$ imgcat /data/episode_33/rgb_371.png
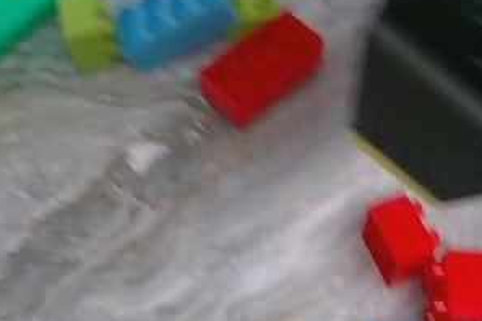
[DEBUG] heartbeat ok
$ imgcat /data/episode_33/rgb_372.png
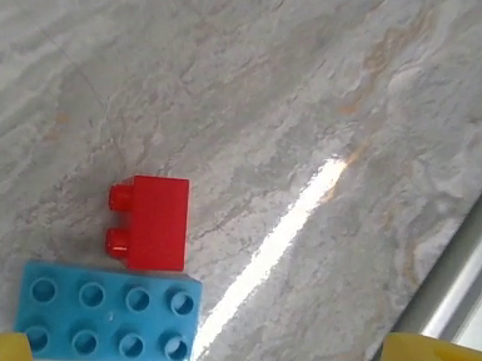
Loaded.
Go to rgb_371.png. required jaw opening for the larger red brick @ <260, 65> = 40 millimeters
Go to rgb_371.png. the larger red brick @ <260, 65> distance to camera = 335 millimeters
